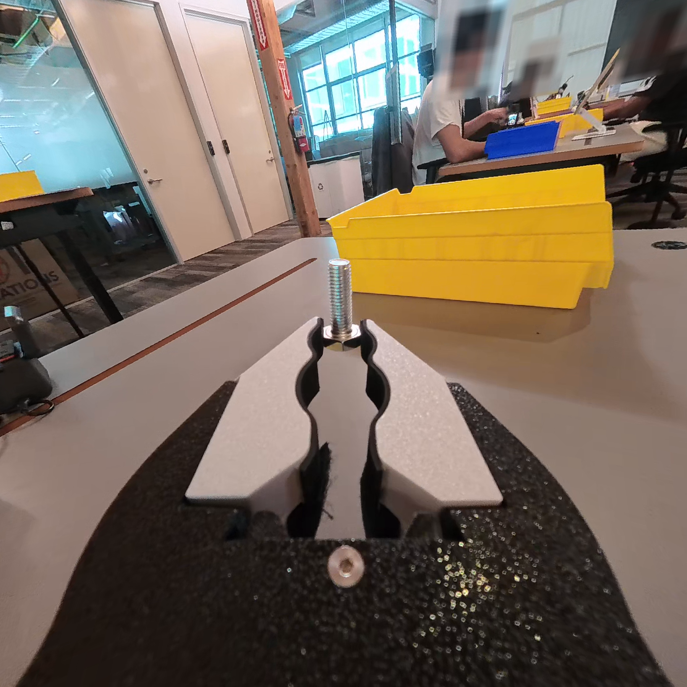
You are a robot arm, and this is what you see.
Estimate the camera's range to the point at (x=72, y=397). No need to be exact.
33 centimeters
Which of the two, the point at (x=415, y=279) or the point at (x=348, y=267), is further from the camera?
The point at (x=415, y=279)
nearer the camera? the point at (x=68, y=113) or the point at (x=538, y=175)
The point at (x=538, y=175)
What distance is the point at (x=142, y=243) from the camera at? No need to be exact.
356 centimeters
